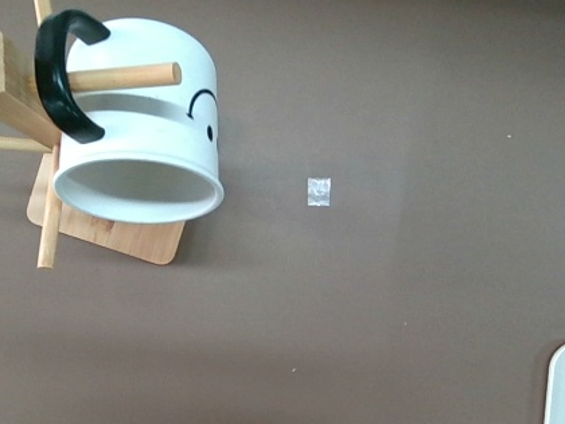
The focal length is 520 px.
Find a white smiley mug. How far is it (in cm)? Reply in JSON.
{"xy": [139, 152], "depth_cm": 25.7}
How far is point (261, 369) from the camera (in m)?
0.576
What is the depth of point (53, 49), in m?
0.235
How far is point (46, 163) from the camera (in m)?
0.546
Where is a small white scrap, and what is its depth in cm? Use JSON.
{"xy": [319, 186], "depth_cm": 56.2}
